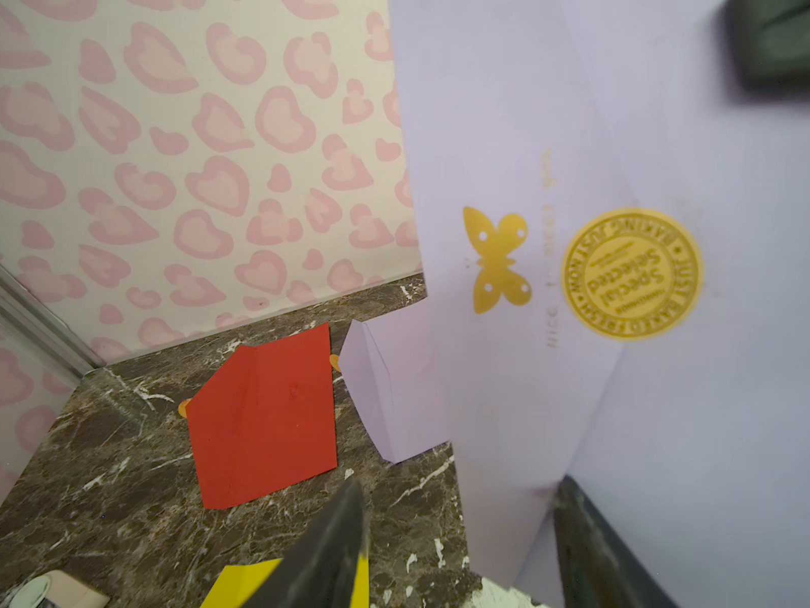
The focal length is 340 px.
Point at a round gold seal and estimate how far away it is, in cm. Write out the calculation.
Location: (632, 274)
Edge pixels: (632, 209), (632, 340)
Span in pixels = 340 - 209 = 131 px
Physical span ~ 2.4 cm
Distance from the camera = focal length * physical span / span in pixels = 340 * 2.4 / 131 = 6.2 cm
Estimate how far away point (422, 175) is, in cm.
8.0
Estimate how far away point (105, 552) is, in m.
0.319
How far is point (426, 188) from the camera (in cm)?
8.0
